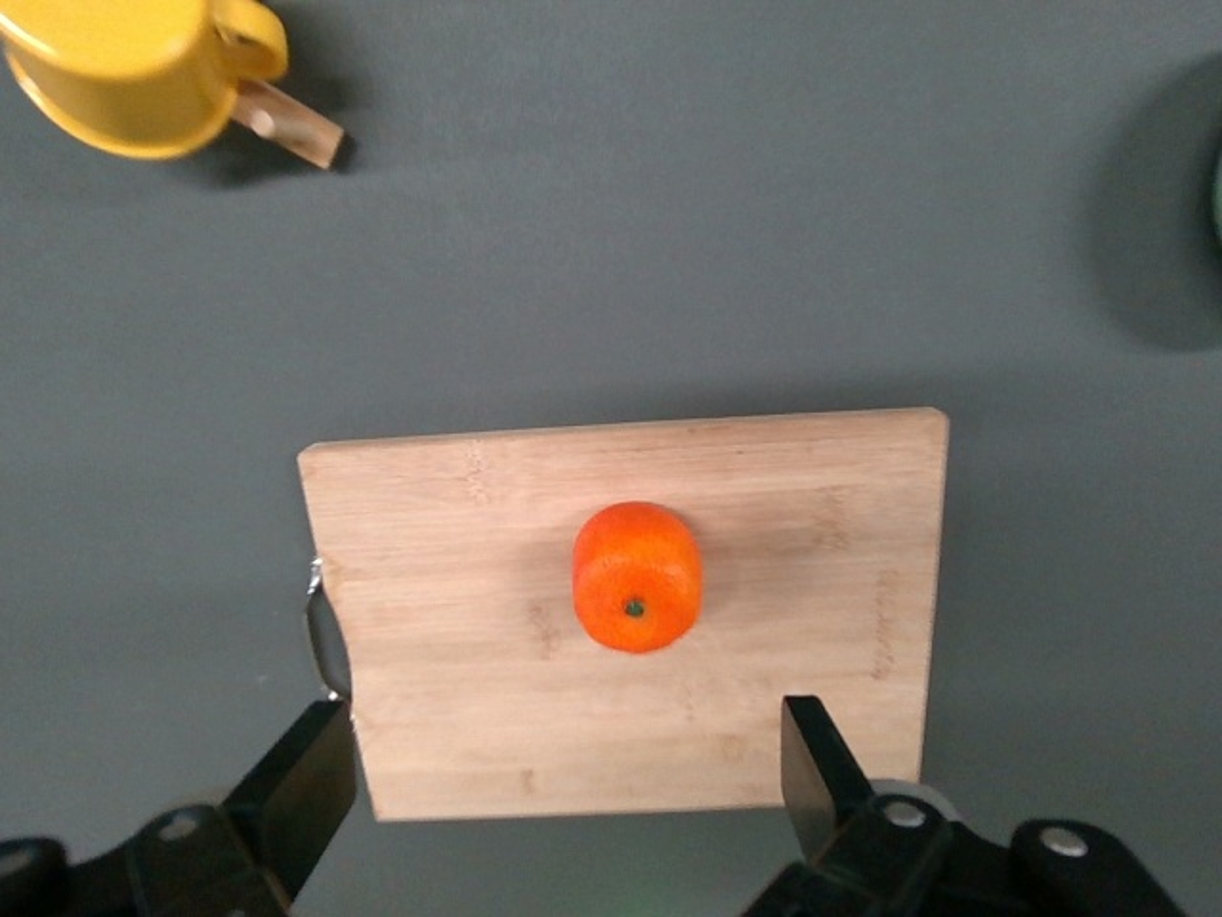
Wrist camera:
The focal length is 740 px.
If the orange at 638,568 were set centered on the board at 489,711, would some of the board at 489,711 still show around it when seen from above?
yes
For a product photo, which of the orange at 638,568 or the board at 489,711 would fit in the smaller light tent?
the orange
